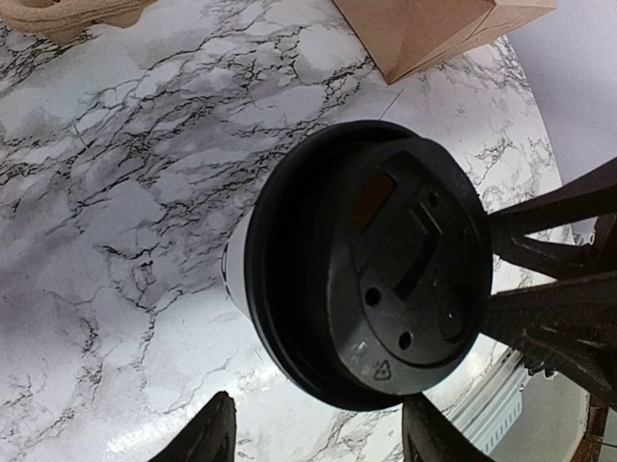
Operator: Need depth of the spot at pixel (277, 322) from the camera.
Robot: I'd estimate 7.4cm.
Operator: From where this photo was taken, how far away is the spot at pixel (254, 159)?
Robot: 19.2cm, roughly.
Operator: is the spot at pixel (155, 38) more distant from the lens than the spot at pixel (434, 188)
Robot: yes
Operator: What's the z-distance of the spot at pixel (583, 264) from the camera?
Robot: Close to 10.9cm.
